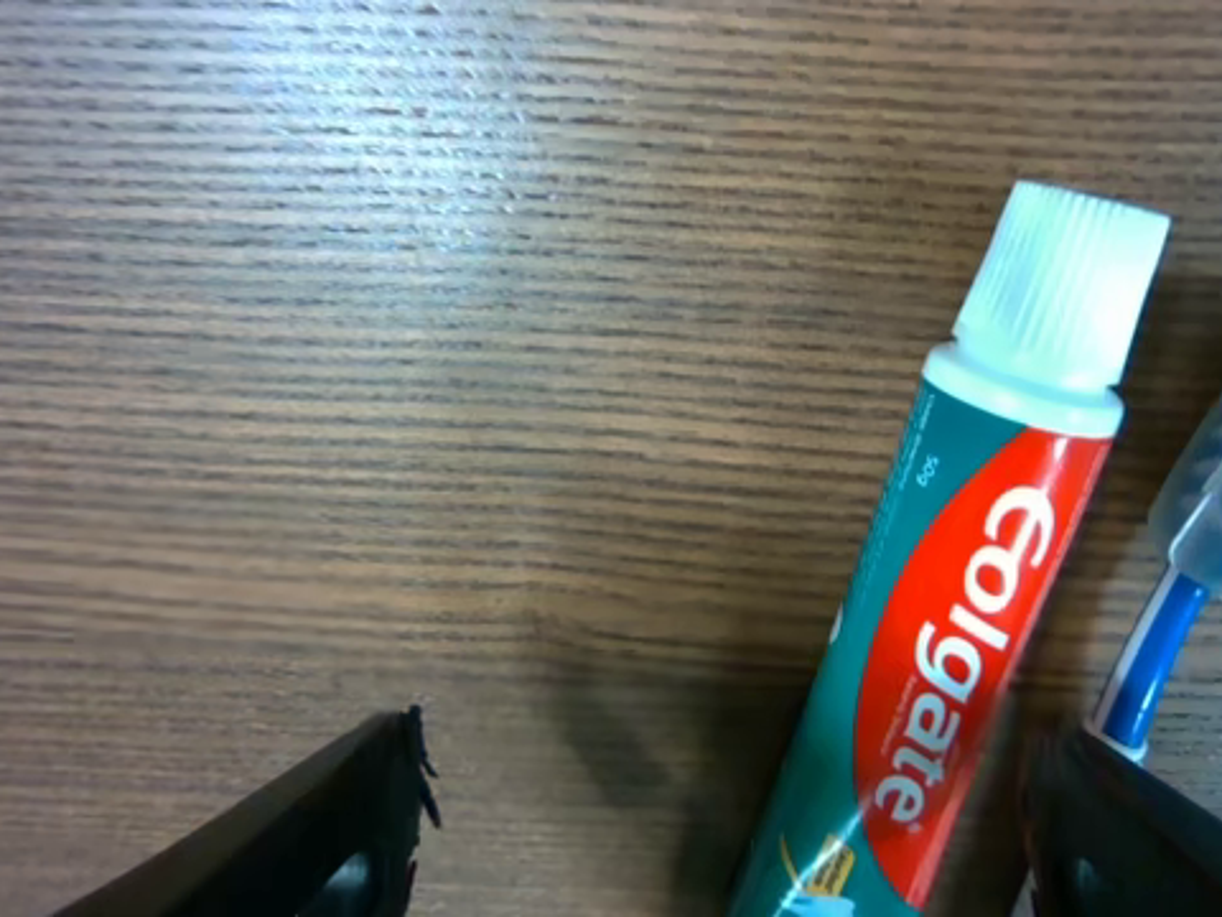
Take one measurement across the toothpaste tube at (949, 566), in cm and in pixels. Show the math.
True span: about 2.0 cm
Edges: (868, 536), (1042, 600)
Apparent span = sqrt((1042 - 868)^2 + (600 - 536)^2) = 185 px
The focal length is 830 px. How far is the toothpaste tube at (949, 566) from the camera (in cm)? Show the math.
Depth = focal length * true span / apparent span = 830 * 2.0 / 185 = 9.0 cm
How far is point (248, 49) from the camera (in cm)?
9.9
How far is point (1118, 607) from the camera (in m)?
0.114
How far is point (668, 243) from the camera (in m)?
0.103
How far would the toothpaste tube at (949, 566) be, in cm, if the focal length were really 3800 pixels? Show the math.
Depth = focal length * true span / apparent span = 3800 * 2.0 / 185 = 41.1 cm
